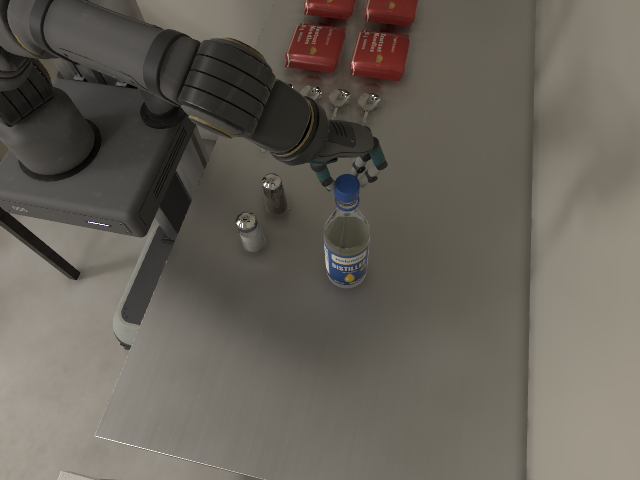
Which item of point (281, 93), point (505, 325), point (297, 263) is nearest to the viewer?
point (281, 93)

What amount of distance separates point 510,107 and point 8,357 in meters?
1.788

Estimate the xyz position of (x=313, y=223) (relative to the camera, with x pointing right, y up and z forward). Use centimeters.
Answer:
(-1.1, 2.9, 82.7)

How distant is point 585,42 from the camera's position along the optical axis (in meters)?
0.699

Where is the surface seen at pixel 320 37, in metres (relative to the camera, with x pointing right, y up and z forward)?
(0.001, 0.433, 1.005)

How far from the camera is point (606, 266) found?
508 mm

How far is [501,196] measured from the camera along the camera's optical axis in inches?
32.90

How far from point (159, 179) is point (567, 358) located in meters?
0.703

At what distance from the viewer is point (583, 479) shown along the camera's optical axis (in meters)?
0.477

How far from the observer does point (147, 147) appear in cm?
85.1

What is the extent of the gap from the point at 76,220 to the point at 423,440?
2.236 feet

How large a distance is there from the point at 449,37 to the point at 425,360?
0.718m

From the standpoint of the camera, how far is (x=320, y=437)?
66.3 cm

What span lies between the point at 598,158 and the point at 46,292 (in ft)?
6.076

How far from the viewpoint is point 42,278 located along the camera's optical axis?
180.8 cm

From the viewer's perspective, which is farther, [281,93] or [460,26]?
[460,26]

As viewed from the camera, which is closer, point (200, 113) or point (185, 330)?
point (200, 113)

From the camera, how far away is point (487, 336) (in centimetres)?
71.9

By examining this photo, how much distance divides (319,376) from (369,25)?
78.7 centimetres

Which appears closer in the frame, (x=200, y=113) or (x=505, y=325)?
(x=200, y=113)

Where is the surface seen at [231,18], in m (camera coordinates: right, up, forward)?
(-0.285, 0.714, 1.516)

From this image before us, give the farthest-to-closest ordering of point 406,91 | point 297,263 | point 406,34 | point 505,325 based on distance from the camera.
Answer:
point 406,34 → point 406,91 → point 297,263 → point 505,325

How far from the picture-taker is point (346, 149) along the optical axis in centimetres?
47.4
